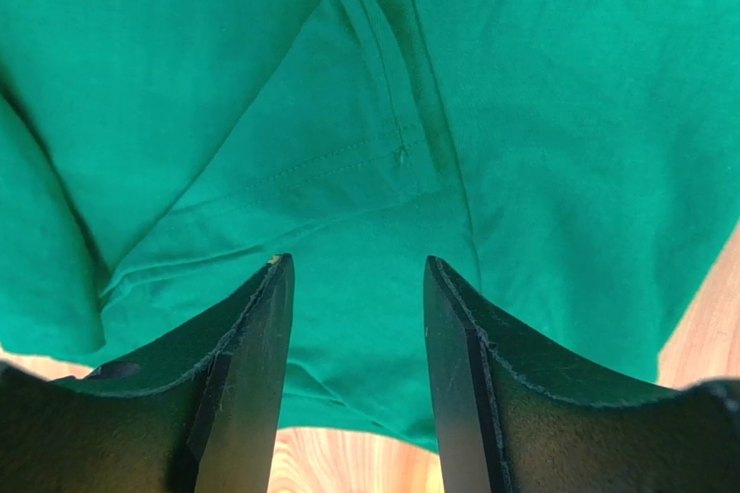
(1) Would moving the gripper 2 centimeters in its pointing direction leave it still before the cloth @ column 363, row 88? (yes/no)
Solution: yes
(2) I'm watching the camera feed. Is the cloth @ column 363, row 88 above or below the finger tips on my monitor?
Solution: above
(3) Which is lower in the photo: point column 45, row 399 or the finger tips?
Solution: point column 45, row 399
